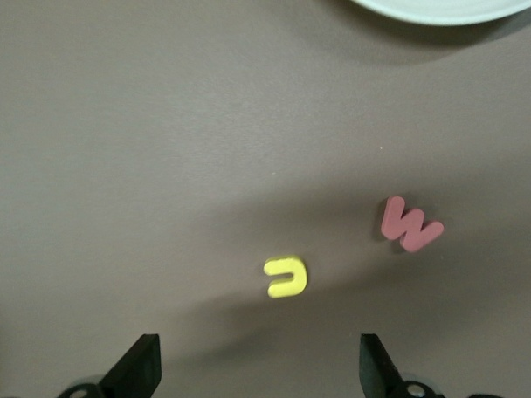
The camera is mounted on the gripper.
Question: Vertical offset of the plate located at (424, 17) w.r.t. gripper axis, tool frame. (in cm)
Answer: up: 15.8 cm

Question: Camera-to-plate range? (in cm)
Answer: 16.5 cm

Question: Looking at the gripper, is the plate off to its left or its right?
Answer: right

